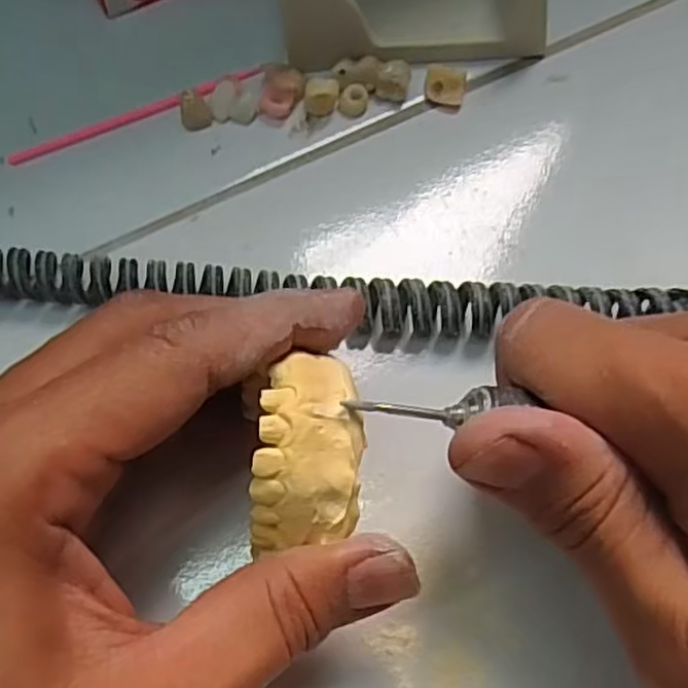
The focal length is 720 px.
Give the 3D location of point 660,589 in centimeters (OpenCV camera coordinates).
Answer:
(6.1, 4.8, 14.2)

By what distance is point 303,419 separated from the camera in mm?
157

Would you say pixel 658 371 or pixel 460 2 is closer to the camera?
pixel 658 371

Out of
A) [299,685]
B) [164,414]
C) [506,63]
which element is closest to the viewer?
[164,414]

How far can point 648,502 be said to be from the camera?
0.15 meters

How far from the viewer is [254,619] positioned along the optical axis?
144mm

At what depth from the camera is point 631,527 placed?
0.483ft

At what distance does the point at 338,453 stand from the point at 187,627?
0.05 m

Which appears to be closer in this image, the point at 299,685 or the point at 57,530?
the point at 57,530

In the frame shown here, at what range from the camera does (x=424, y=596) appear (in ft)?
0.64

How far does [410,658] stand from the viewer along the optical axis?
0.612 ft

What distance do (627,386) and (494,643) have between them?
83mm

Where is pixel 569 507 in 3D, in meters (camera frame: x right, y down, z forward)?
(0.046, 0.034, 0.150)

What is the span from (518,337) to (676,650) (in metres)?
0.07

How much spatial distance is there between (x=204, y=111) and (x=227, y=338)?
4.92 inches

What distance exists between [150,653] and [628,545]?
0.10 meters

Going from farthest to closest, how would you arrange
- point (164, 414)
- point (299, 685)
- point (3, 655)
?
point (299, 685) → point (164, 414) → point (3, 655)

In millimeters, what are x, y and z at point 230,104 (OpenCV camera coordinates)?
(-39, -81, 250)

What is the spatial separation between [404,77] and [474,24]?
0.03 metres

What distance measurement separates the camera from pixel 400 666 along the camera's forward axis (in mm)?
186

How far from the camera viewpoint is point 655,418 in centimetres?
14.3

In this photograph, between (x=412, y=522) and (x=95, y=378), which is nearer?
(x=95, y=378)

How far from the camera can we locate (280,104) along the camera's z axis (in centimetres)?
25.1
